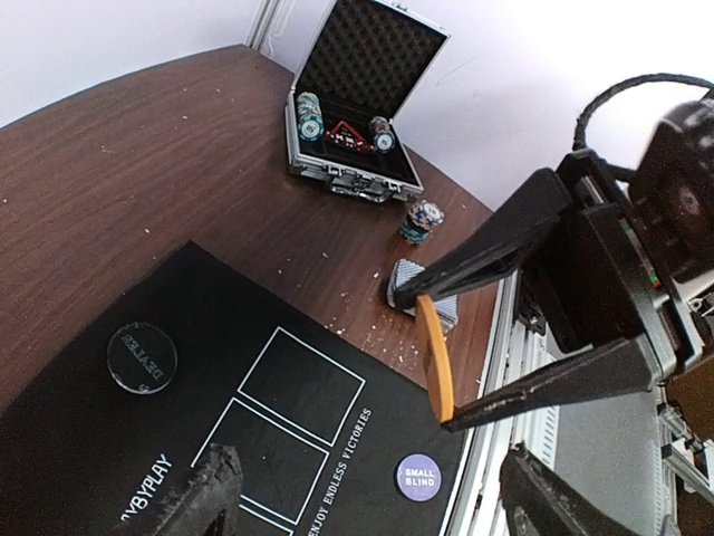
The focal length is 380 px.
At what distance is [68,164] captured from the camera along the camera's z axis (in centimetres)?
32.8

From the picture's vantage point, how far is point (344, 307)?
0.41m

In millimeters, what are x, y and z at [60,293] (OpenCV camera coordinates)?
(-276, 13, 260)

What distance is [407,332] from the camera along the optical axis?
0.43 meters

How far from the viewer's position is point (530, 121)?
61.9 cm

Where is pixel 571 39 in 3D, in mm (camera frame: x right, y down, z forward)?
(361, -423, 504)

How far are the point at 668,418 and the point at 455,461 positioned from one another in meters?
0.66

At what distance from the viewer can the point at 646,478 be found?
48.6 centimetres

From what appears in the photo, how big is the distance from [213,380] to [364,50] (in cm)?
54.3

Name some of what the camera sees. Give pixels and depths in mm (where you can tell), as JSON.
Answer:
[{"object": "open metal case", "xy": [357, 112], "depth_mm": 637}, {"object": "clear round disc", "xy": [142, 357]}]

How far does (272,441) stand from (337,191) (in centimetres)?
34.8

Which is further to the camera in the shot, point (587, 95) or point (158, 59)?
point (587, 95)

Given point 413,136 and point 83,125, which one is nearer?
point 83,125

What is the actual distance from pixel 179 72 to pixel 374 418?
61.9 centimetres

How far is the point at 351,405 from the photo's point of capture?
13.19 inches

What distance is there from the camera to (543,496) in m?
0.07

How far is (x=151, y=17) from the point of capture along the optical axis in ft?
1.39
